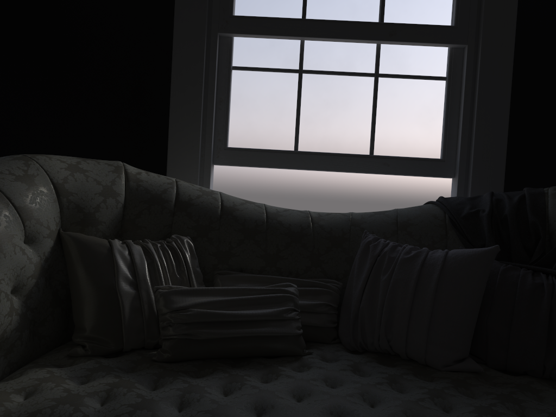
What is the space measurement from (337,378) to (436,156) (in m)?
1.63

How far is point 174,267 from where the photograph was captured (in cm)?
185

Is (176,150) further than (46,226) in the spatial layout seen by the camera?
Yes

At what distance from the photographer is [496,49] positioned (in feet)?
8.47

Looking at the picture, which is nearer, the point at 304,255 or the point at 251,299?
the point at 251,299

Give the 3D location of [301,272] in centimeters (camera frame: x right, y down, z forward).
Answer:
(10, 24, 207)

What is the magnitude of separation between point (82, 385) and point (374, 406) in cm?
84

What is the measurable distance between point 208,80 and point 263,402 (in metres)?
1.88

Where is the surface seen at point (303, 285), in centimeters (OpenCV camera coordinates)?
(10, 28, 197)

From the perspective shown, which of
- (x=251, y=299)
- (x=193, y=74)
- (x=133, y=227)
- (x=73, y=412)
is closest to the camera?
(x=73, y=412)

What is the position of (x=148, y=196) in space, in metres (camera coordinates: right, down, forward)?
(-0.56, -0.09, 2.07)

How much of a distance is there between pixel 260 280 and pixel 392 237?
2.02 ft

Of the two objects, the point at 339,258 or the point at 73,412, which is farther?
the point at 339,258

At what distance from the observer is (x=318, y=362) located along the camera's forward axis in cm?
165

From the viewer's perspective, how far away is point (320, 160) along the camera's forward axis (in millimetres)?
2710

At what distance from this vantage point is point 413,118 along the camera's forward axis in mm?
2714

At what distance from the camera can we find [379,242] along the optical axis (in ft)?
6.40

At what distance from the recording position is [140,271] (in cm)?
174

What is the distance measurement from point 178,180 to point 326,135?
929 mm

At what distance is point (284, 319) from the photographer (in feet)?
5.56

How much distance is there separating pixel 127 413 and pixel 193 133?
1.71 metres

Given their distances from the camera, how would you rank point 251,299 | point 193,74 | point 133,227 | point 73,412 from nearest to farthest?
1. point 73,412
2. point 251,299
3. point 133,227
4. point 193,74

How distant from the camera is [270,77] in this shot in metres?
2.73
